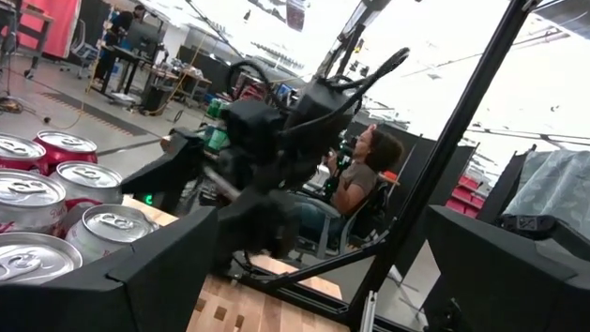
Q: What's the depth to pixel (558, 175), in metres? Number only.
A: 1.896
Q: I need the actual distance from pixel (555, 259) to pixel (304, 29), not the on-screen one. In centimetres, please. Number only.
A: 545.6
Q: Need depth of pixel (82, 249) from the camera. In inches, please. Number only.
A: 8.0
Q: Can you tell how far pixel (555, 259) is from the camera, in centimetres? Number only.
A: 6.5
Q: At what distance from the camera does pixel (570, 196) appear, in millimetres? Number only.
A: 1732
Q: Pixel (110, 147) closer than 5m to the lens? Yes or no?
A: yes
